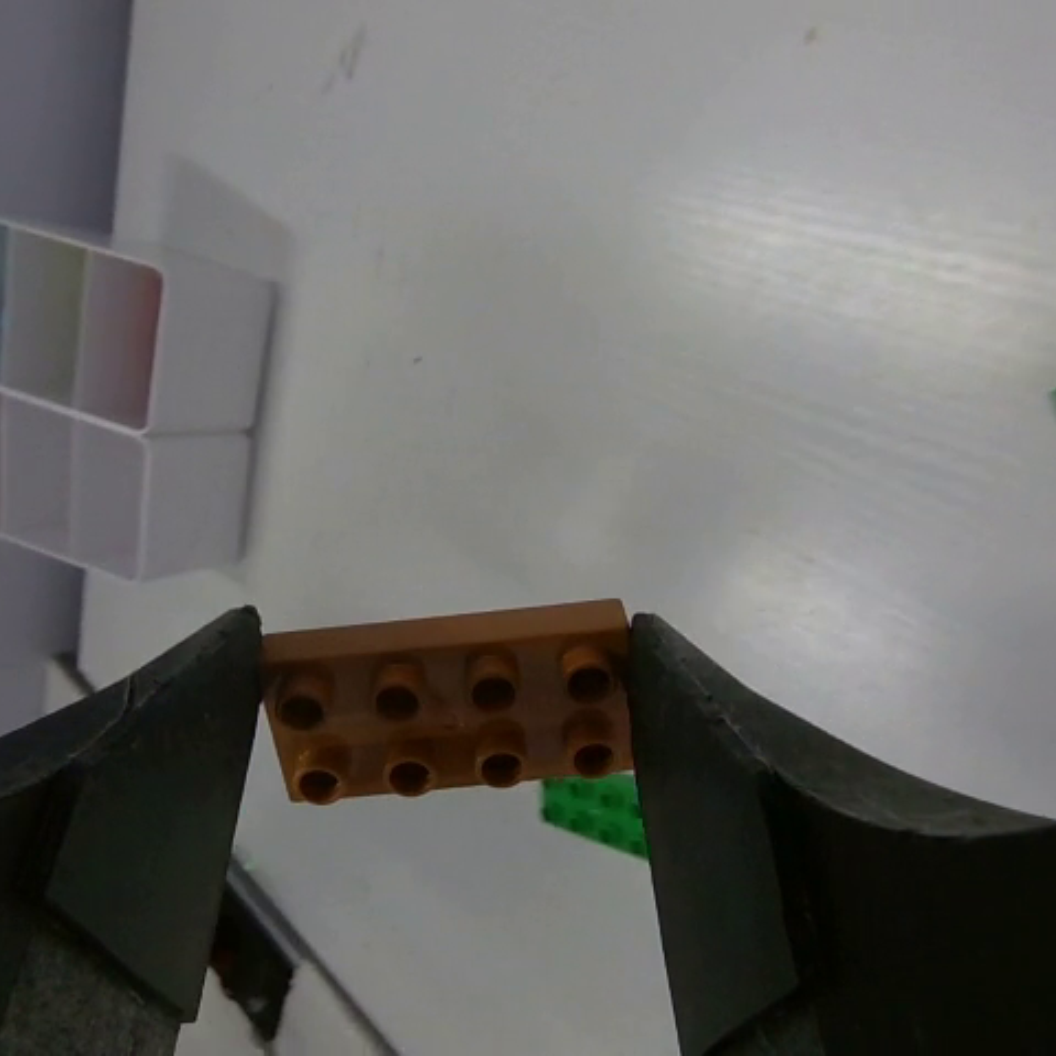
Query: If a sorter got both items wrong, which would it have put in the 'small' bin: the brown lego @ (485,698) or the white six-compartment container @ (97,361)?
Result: The white six-compartment container
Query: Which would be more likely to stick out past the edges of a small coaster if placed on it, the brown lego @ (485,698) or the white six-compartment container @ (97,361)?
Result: The white six-compartment container
